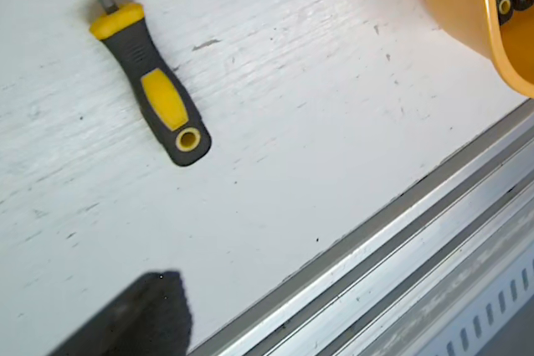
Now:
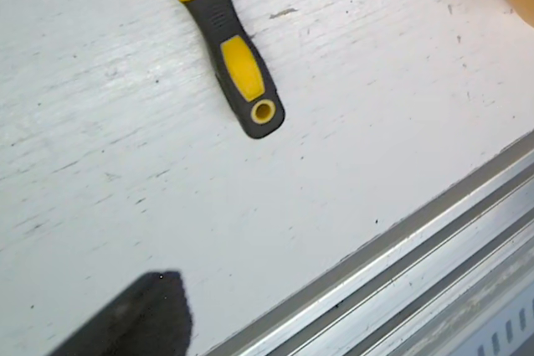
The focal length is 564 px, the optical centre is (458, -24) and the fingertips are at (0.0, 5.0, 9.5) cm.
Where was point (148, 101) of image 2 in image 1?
[73, 138]
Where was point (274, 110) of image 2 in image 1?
[199, 137]
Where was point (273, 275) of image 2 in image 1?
[213, 299]
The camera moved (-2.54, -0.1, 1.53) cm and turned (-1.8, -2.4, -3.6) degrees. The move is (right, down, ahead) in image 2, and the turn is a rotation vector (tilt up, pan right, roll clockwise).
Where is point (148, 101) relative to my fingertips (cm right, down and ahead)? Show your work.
In image 1: (73, 138)
Lens distortion: small
Without the rotation = (73, 138) rotated by (1.8, 2.4, 3.6) degrees = (101, 92)
Shift in x = 101 − 148 = -47 px
Pixels from centre = 101 − 458 = -357 px
Depth = (focal length × move right − pixels from centre × move ahead) ÷ shift = (564 × (-2.54) − (-357) × 1.53) ÷ (-47) = (-1432.56 − (-546.21)) ÷ (-47) = -886.35 ÷ (-47) = 18.9 cm
Right of the camera ≈ -10.4 cm
Down from the camera ≈ 3.9 cm
From the fingertips = (right, down, depth) − fingertips = (-10.4, 3.9, 18.9) − (0.0, 5.0, 9.5) = (-10.4, -1.1, 9.4) cm
Between the fingers? no
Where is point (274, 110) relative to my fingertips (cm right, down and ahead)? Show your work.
In image 1: (199, 137)
Lens distortion: small
Without the rotation = (199, 137) rotated by (1.8, 2.4, 3.6) degrees = (220, 100)
Shift in x = 220 − 274 = -54 px
Pixels from centre = 220 − 458 = -238 px
Depth = (focal length × move right − pixels from centre × move ahead) ÷ shift = (564 × (-2.54) − (-238) × 1.53) ÷ (-54) = (-1432.56 − (-364.14)) ÷ (-54) = -1068.42 ÷ (-54) = 19.8 cm
Right of the camera ≈ -6.5 cm
Down from the camera ≈ 4.4 cm
From the fingertips = (right, down, depth) − fingertips = (-6.5, 4.4, 19.8) − (0.0, 5.0, 9.5) = (-6.5, -0.6, 10.3) cm
Between the fingers? no
